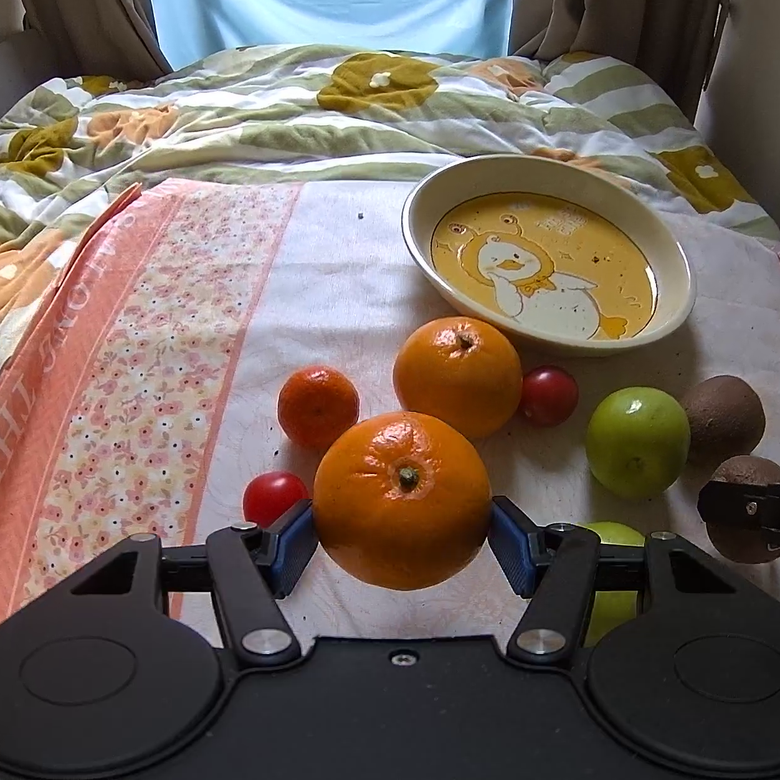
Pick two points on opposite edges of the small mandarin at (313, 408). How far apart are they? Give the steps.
Actual size ≈ 3.9 cm
Edges: (285, 435), (346, 377)
Apparent size = √((346 − 285)² + (435 − 377)²) = 84 px
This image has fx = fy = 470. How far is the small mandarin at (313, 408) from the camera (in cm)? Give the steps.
Depth = focal length × actual size / apparent size = 470 × 3.9 / 84 = 21.8 cm
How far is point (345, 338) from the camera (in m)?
0.27
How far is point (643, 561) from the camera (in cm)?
8.7
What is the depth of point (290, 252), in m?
0.31
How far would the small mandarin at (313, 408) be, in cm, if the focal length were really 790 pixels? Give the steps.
Depth = focal length × actual size / apparent size = 790 × 3.9 / 84 = 36.7 cm
